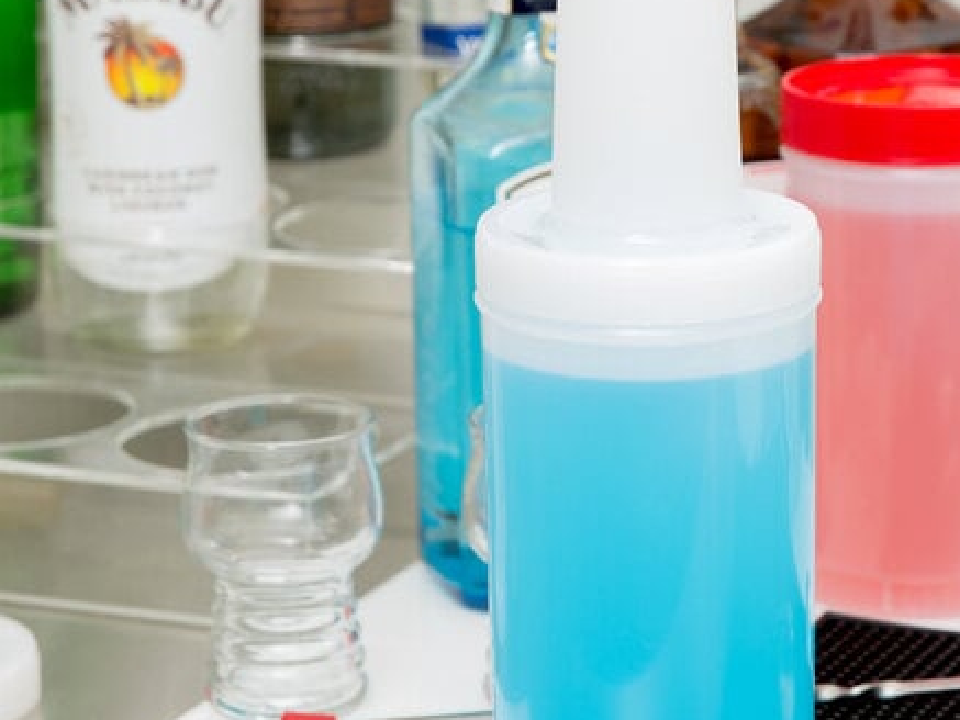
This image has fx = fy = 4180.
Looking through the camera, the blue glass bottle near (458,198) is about 1.34 m away.
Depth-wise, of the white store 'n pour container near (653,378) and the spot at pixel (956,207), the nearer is the white store 'n pour container near (653,378).
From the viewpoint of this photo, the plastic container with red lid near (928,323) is 1.34 m away.
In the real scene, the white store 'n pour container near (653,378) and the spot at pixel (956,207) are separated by 0.26 m, point to point.
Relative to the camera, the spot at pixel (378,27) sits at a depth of 1.60 m.
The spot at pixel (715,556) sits 1.11 m from the camera.
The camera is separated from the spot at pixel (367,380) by 1.60 m.
